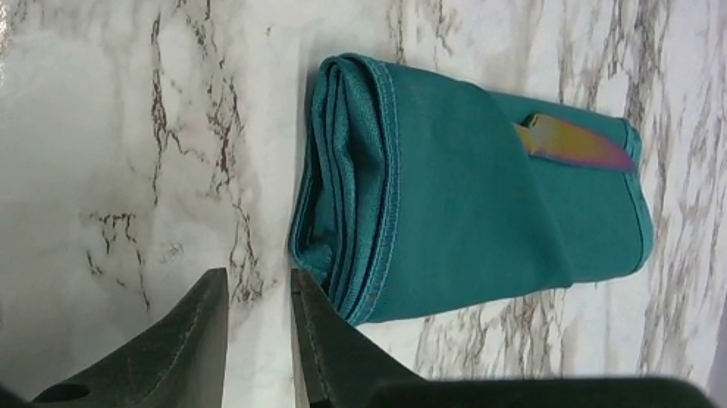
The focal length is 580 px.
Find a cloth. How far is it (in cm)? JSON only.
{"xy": [429, 215], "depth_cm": 19.0}
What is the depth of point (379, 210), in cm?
16.6
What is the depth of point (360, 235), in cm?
16.6
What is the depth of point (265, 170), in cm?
17.3
